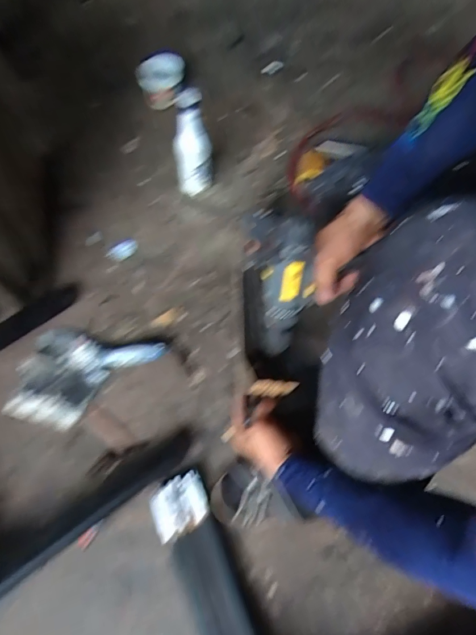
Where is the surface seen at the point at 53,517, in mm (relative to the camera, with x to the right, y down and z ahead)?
(-274, 297, 549)

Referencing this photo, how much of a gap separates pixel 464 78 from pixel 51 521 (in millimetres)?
759

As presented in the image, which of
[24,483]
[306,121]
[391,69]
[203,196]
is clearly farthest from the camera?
[391,69]

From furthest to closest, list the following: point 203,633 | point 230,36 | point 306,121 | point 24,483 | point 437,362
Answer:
point 230,36 → point 306,121 → point 24,483 → point 203,633 → point 437,362

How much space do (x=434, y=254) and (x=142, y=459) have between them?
1.730 feet

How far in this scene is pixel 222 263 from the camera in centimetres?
73.2

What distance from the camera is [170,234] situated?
0.775 meters

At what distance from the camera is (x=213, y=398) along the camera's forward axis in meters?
0.640

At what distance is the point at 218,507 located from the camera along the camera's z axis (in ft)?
1.830

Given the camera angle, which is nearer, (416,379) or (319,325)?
(416,379)

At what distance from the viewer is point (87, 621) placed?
511mm

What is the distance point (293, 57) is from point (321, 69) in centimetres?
8.3

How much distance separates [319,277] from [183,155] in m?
0.405

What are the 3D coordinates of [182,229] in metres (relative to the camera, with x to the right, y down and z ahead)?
(-0.116, -0.184, 0.778)

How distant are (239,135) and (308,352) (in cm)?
55.7

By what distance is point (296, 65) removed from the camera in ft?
3.296

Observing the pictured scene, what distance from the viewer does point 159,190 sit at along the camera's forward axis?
815 millimetres

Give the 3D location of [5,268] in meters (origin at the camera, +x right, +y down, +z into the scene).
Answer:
(-0.392, -0.082, 0.626)

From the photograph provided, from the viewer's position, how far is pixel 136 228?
770 millimetres

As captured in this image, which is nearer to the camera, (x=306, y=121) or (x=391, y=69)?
(x=306, y=121)

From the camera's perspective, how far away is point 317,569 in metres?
0.543

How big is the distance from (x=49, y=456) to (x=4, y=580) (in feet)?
0.535

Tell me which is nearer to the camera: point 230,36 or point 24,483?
point 24,483
